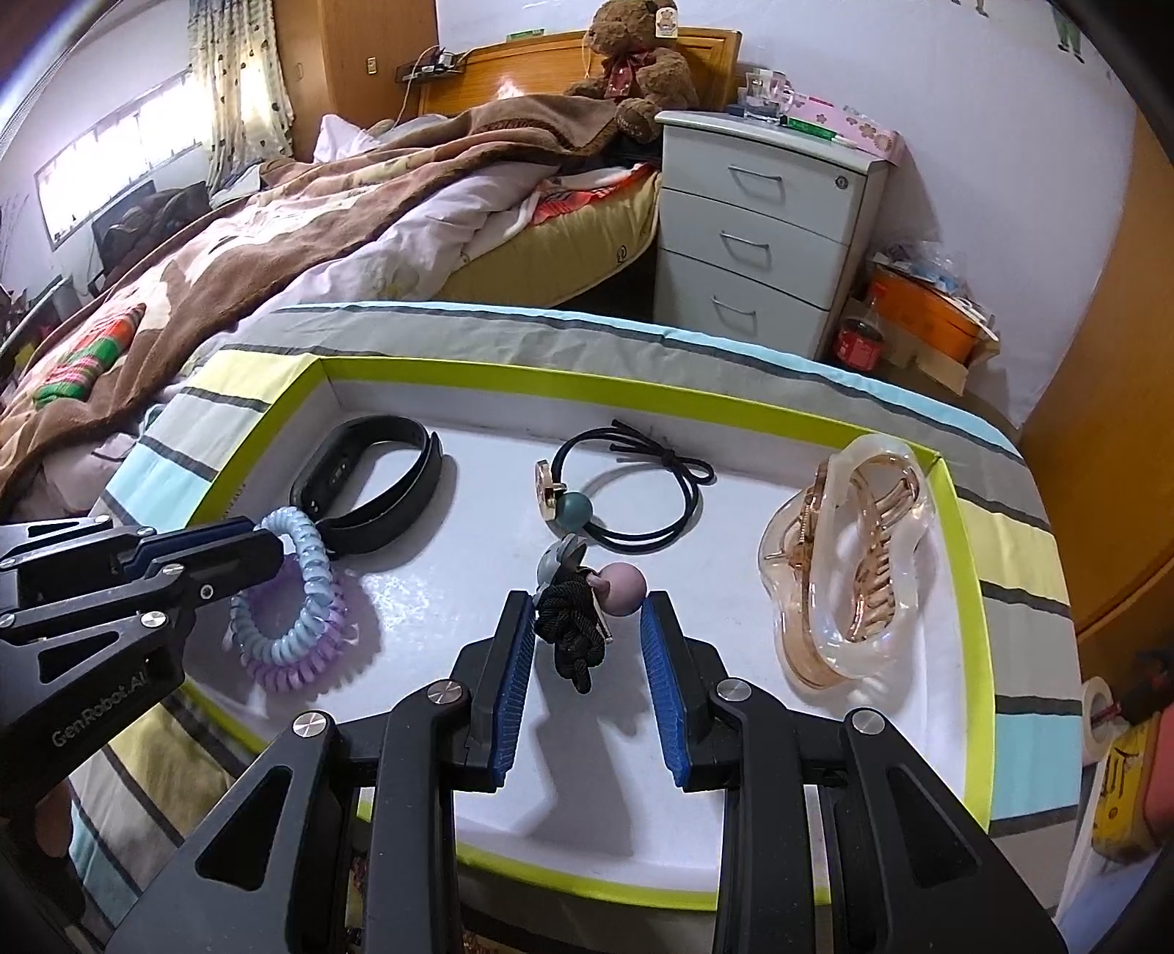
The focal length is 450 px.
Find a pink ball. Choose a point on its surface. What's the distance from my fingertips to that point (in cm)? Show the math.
Where the fingertips would meet: pixel (587, 617), depth ≈ 12.9 cm
Pink ball: pixel (625, 591), depth ≈ 11.8 cm
Forward = object depth - fingertip depth = 11.8 - 12.9 = -1.1 cm
Right of the fingertips ≈ 1.0 cm
Down from the fingertips ≈ -1.0 cm
Straight-line distance = √(forward² + right² + down²) = √((-1.1)² + 1.0² + (-1.0)²) = 1.8 cm
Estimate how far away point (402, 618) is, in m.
0.14
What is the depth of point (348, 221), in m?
0.60
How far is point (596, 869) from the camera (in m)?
0.09
